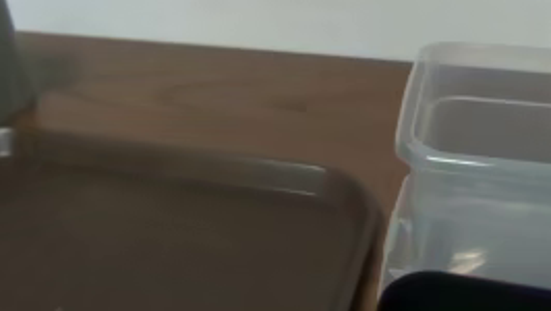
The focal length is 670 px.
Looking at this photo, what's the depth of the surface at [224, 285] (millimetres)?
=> 364 millimetres
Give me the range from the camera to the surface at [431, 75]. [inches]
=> 14.5 inches
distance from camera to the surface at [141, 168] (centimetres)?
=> 46.0 centimetres
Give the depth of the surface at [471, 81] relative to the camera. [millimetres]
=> 374 millimetres
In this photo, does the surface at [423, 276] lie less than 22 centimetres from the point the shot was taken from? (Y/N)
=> N
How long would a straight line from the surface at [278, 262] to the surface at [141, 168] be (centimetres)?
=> 13.3 centimetres
